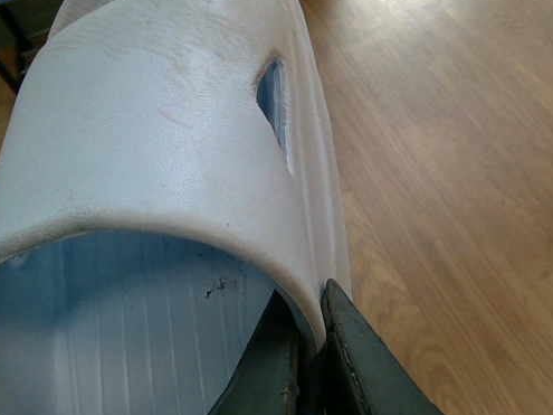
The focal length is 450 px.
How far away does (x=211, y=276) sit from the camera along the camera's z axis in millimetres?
138

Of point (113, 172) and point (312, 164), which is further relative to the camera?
point (312, 164)

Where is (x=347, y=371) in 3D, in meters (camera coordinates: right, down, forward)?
(0.011, 0.026, 0.071)

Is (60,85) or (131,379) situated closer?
(60,85)

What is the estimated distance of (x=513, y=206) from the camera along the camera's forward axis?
57.0cm

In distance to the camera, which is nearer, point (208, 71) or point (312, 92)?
point (208, 71)

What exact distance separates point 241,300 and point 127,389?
0.131 ft

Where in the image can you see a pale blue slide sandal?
(163, 134)

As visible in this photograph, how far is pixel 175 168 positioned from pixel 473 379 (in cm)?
49.6

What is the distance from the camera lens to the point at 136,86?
8.0 centimetres

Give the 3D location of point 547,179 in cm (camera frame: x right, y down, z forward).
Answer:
(36.0, -3.7, 58.7)

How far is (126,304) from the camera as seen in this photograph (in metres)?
0.134

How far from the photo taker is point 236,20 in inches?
3.63

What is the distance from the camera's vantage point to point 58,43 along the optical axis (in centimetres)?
9.5

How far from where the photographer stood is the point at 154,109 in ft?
0.253

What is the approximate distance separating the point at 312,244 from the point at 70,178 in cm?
4.6

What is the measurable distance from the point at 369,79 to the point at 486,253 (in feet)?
1.113

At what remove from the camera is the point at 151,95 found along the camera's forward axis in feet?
0.258
